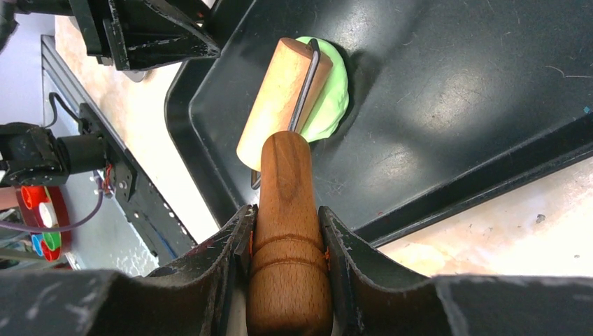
(1) If a sonar at the camera pinged, whose echo would come back first, the lime-green dough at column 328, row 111 or the wooden rolling pin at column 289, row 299?
Solution: The wooden rolling pin.
(2) Suppose someone stood far beyond both objects, looking straight back toward the camera. Which would be farther from them, the lime-green dough or the wooden rolling pin?
Solution: The wooden rolling pin.
(3) Taking image rows numbered from the bottom, is the row of the lime-green dough minus the row of the wooden rolling pin negative or positive?
Solution: Positive.
